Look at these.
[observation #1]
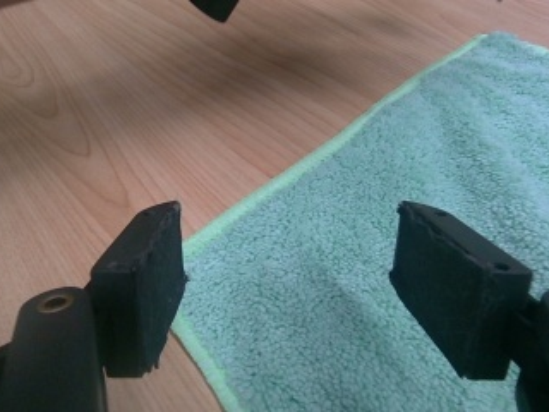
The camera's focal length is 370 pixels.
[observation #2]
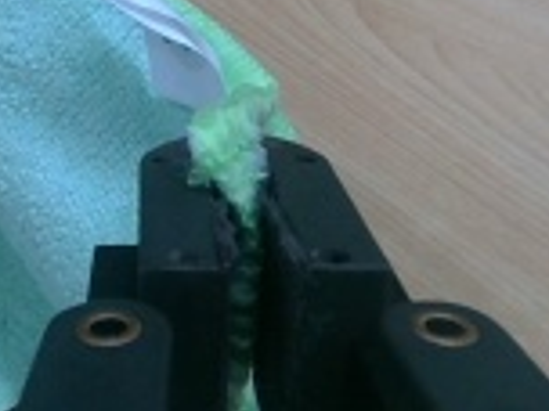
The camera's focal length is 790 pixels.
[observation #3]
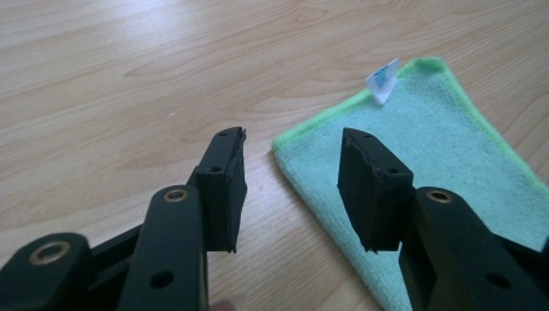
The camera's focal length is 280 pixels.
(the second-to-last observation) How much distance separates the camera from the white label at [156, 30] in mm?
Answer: 107 millimetres
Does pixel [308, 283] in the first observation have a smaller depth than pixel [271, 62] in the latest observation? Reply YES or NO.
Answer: YES
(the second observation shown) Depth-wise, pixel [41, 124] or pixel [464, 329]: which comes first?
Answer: pixel [464, 329]
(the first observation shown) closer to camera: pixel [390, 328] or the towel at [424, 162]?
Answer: pixel [390, 328]
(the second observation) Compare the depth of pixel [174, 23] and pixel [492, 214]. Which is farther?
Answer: pixel [492, 214]
